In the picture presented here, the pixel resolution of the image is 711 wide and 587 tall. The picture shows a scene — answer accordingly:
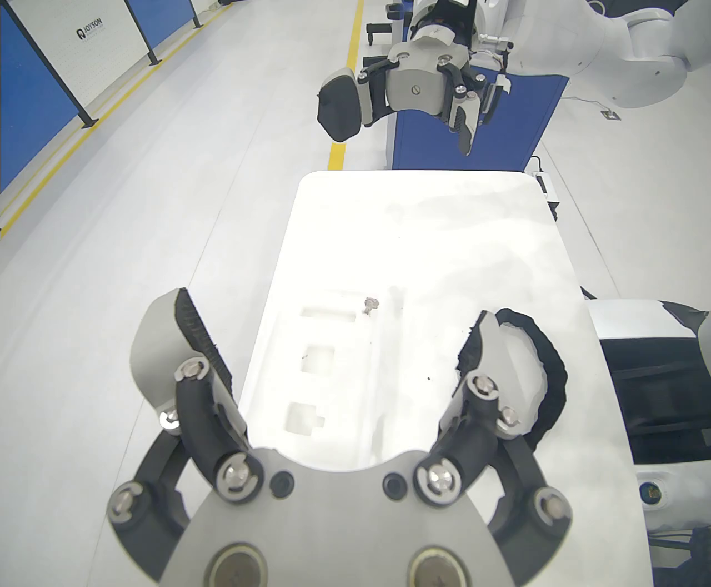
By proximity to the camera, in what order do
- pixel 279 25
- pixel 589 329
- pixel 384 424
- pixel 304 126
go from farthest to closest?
pixel 279 25, pixel 304 126, pixel 589 329, pixel 384 424

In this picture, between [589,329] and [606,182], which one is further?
[606,182]

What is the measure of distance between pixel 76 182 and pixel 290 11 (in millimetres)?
4074

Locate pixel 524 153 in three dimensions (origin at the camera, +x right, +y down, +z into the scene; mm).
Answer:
(824, -649, 1143)

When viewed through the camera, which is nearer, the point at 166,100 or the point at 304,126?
the point at 304,126

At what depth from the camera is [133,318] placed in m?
1.253

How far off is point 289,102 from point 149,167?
48.93 inches

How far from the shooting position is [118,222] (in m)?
1.638

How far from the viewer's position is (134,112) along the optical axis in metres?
2.464

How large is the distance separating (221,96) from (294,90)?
71.4 centimetres

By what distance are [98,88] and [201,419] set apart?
413.7cm

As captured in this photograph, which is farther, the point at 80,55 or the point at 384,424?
the point at 80,55

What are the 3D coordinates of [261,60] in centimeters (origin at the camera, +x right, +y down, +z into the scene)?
(-85.7, -258.5, 276.0)

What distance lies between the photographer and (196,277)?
134.2cm

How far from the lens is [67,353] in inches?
46.94

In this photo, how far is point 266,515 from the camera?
5.2 cm

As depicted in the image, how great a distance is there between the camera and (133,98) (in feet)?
8.687

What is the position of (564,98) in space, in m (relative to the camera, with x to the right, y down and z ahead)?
(1.792, -1.598, 1.958)

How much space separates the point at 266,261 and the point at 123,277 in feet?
2.650

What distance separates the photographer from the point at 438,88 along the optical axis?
0.221 m

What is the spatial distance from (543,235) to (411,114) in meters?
0.801

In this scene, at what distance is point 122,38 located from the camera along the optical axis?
2.644 meters

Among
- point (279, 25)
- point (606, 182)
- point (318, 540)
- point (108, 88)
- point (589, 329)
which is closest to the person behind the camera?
point (318, 540)
